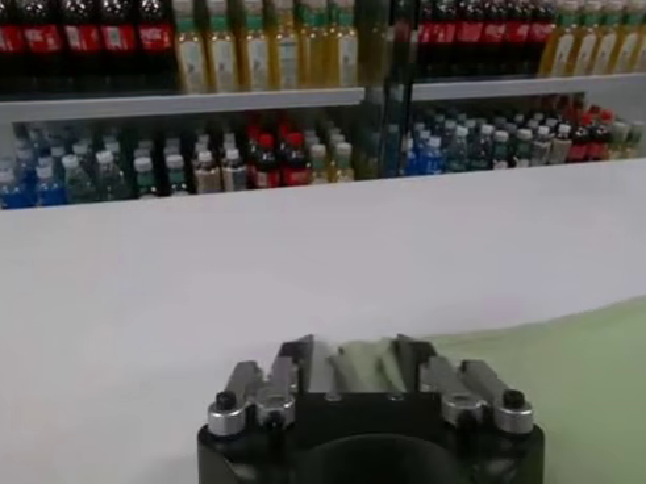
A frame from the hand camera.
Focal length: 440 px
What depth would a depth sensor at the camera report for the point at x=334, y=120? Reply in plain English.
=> Estimated at 1.300 m.
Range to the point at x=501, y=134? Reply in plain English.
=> 1.237 m from the camera.
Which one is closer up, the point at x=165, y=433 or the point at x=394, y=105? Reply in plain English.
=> The point at x=165, y=433 is closer.
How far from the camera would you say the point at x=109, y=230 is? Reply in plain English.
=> Roughly 0.332 m from the viewpoint.
